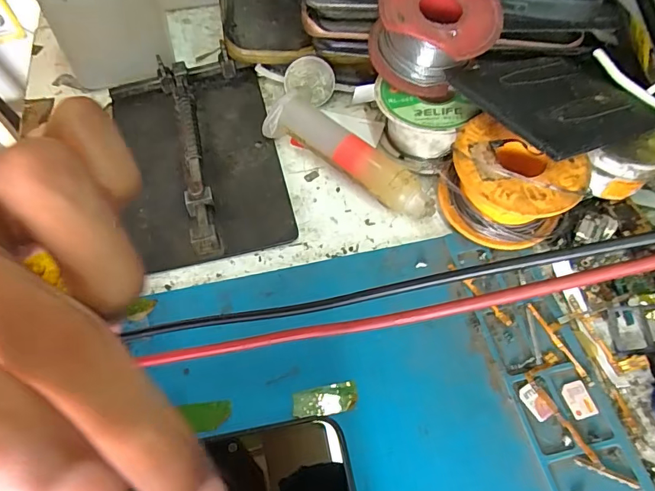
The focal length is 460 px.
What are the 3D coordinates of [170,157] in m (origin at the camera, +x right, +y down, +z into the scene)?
(-0.079, -0.044, 0.226)

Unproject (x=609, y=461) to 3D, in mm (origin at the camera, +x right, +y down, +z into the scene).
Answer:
(96, 74, 160)

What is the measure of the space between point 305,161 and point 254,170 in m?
0.026

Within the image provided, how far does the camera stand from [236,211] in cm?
20.9

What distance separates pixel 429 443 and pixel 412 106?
139 millimetres

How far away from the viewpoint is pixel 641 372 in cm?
17.6

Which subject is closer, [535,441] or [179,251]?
[535,441]

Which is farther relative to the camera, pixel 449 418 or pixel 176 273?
pixel 176 273

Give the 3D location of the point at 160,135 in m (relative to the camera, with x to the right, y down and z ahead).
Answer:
(-0.087, -0.057, 0.234)

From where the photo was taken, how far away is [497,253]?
7.86 inches

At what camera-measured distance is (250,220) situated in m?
0.206

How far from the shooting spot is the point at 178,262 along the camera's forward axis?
0.646 ft

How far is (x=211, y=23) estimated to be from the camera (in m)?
0.283

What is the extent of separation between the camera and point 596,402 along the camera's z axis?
0.170 metres

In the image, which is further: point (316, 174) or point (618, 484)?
point (316, 174)

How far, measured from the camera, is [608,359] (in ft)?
0.580

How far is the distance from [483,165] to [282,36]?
137 mm

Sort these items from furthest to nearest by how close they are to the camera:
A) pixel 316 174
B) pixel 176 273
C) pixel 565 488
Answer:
1. pixel 316 174
2. pixel 176 273
3. pixel 565 488

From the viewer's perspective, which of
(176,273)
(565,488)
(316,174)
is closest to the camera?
(565,488)

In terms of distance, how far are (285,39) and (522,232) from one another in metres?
0.159

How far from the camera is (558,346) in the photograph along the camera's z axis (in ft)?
0.590

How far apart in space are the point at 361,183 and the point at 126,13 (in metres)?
0.141

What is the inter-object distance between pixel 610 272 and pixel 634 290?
0.322 ft
